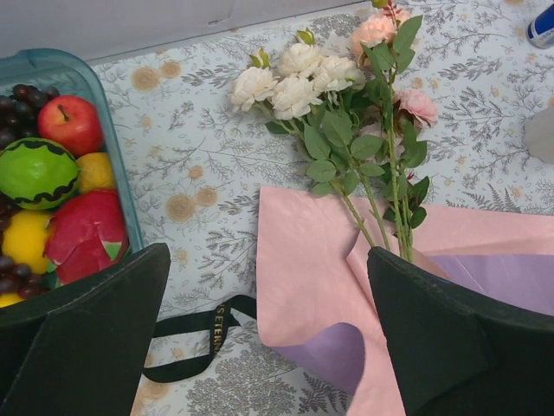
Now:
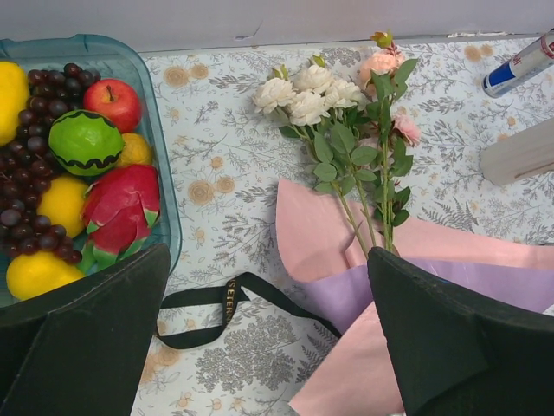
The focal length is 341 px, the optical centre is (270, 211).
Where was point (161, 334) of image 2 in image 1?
[147, 365]
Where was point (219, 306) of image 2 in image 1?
[208, 333]
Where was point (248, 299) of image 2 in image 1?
[238, 324]
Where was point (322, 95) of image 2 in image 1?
[310, 79]
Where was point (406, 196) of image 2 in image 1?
[424, 189]
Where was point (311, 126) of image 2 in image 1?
[299, 118]
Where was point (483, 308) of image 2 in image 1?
on the gripper
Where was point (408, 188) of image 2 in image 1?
[426, 179]
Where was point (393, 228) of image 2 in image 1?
[411, 230]
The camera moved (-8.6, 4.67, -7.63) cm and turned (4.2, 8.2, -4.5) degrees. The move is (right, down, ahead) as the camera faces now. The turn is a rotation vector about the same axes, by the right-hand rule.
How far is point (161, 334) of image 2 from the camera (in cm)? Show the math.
Same point in image 1: (147, 365)
Lens distortion: small
With the camera's turn undone = (147, 365) rotated by (-4.2, -8.2, 4.5) degrees = (68, 395)
Parallax in x = 68 − 161 = -93 px
Pixels from centre = 68 − 270 = -202 px
Depth = (focal length × move right − pixels from centre × move ahead) / parallax = (341 × (-8.6) − (-202) × (-7.63)) / (-93) = (-2932.6 − 1541.26) / (-93) = -4473.86 / (-93) = 48.1 cm
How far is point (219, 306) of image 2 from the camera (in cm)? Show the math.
Same point in image 1: (208, 333)
Lens distortion: small
With the camera's turn undone = (208, 333) rotated by (-4.2, -8.2, 4.5) degrees = (142, 360)
Parallax in x = 142 − 219 = -77 px
Pixels from centre = 142 − 270 = -128 px
Depth = (focal length × move right − pixels from centre × move ahead) / parallax = (341 × (-8.6) − (-128) × (-7.63)) / (-77) = (-2932.6 − 976.64) / (-77) = -3909.24 / (-77) = 50.8 cm
